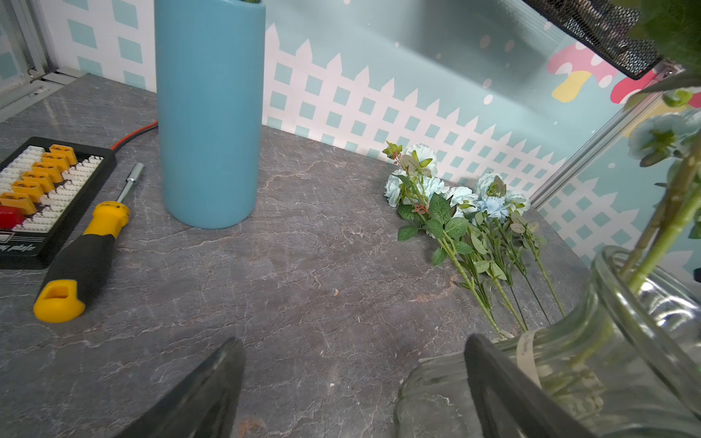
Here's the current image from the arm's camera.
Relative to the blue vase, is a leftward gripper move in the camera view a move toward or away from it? Toward.
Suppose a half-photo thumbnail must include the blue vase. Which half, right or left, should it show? Left.
